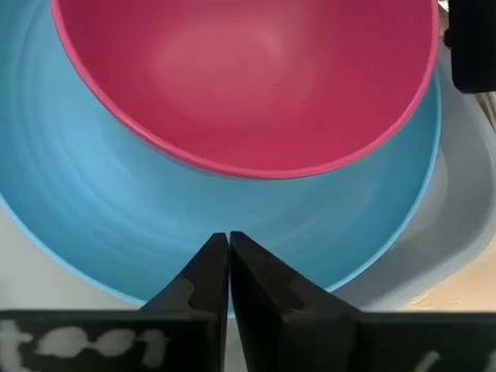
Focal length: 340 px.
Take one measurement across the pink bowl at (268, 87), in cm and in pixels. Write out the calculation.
Actual span ≈ 12.3 cm
Opposite edges: (91, 89), (426, 89)
Span in pixels = 426 − 91 = 335 px
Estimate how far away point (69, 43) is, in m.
0.111
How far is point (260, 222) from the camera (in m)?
0.193
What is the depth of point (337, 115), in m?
0.157
